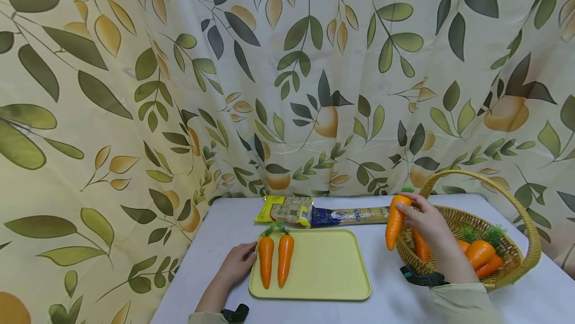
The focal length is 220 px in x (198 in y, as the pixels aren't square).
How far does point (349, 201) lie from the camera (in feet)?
2.58

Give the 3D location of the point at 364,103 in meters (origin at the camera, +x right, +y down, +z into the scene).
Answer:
(0.251, -0.189, 0.628)

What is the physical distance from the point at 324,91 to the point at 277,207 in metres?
0.44

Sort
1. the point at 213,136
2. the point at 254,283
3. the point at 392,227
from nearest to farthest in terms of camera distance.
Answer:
the point at 392,227, the point at 254,283, the point at 213,136

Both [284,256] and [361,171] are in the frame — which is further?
[361,171]

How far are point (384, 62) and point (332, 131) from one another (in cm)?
24.4

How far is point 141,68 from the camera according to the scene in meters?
0.49

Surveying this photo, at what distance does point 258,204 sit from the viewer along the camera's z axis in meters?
0.86

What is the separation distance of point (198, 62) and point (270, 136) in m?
0.31

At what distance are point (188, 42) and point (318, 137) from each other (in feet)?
1.53

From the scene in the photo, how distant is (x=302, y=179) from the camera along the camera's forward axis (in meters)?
0.80

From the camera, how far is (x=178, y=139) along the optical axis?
61.7cm

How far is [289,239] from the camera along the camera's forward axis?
648mm

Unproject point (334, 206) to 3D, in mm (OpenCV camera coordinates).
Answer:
(196, 169, 750)

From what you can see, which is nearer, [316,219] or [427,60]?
[427,60]

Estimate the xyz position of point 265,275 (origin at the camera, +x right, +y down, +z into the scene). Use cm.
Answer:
(-3.4, 33.1, 56.7)

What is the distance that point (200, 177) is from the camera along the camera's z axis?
749mm

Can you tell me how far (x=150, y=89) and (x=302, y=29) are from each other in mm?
401

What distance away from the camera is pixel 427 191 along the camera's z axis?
605mm

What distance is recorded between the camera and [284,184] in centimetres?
81.9

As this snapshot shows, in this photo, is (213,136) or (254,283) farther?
(213,136)

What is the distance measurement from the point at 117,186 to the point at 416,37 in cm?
76.6

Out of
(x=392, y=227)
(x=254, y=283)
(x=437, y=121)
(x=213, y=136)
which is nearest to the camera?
(x=392, y=227)
